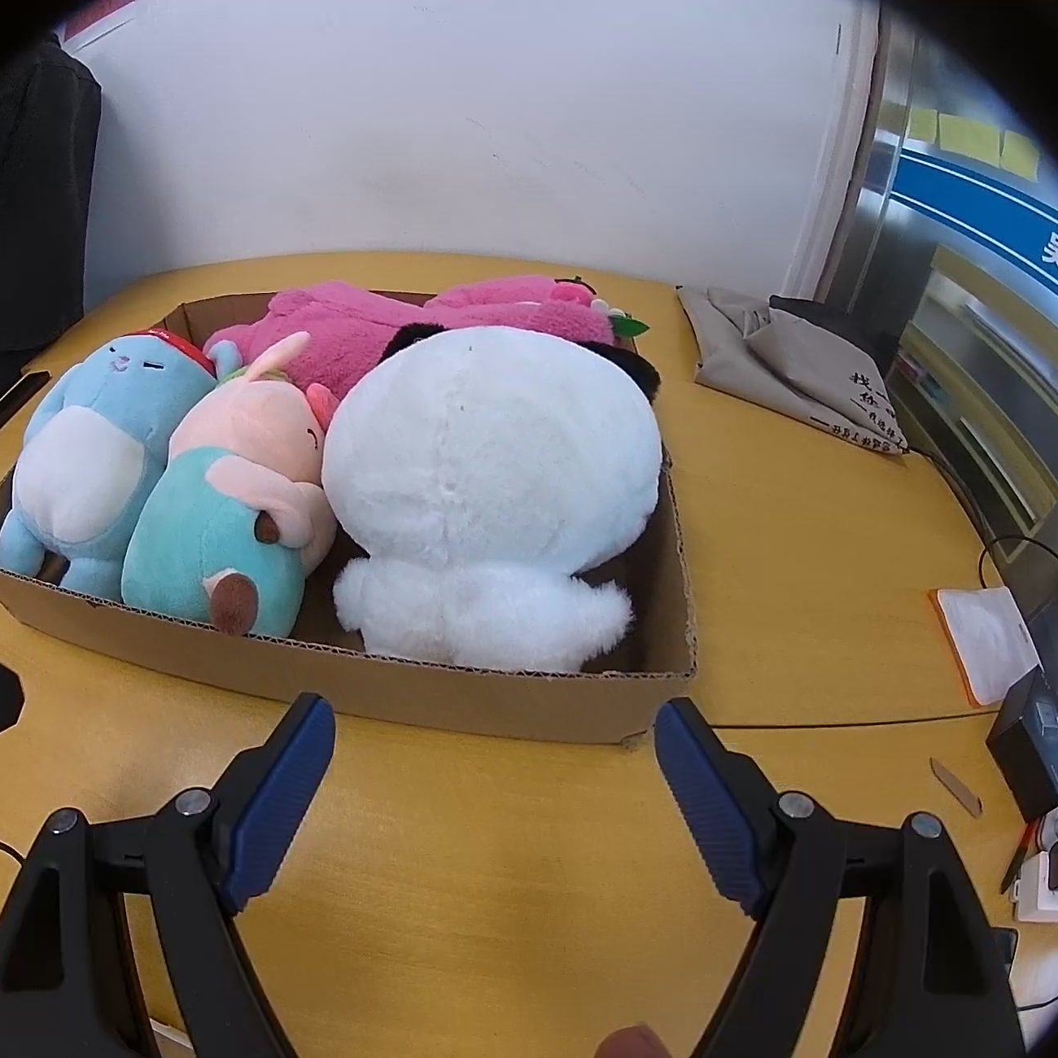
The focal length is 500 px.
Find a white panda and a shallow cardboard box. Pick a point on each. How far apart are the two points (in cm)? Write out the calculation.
White panda: pixel (491, 489), depth ≈ 18.4 cm
Shallow cardboard box: pixel (491, 692), depth ≈ 19.4 cm
Difference across the image ≈ 7.8 cm
Depth difference = 19.4 - 18.4 = 1.0 cm
Total distance = √(difference across the image² + depth difference²) = √(7.8² + 1.0²) = 7.9 cm
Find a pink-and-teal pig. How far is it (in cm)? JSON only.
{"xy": [230, 522], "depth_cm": 19.6}
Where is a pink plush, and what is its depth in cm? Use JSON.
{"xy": [360, 326], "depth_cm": 30.0}
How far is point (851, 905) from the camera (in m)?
0.178
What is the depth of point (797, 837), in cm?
6.2
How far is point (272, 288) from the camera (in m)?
0.633
